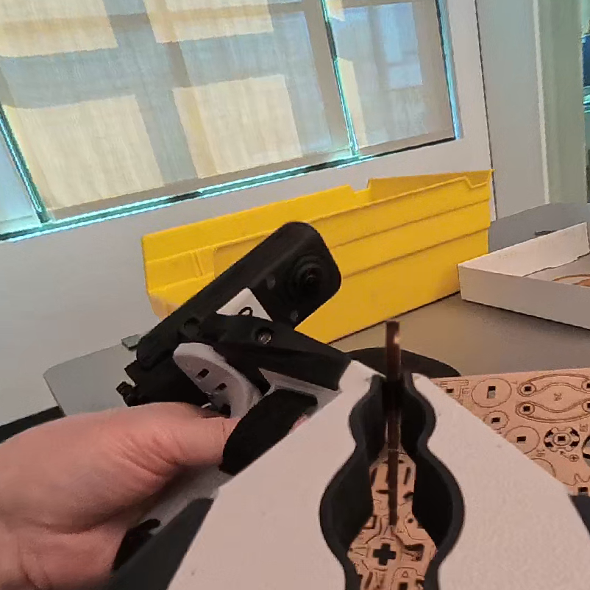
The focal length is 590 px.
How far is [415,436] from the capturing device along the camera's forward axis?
0.120 metres

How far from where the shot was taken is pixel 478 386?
0.751 feet

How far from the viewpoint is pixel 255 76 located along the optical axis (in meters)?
3.156

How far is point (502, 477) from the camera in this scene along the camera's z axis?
0.294 ft

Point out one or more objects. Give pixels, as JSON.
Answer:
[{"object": "thin dark wooden strip", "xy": [393, 416]}]
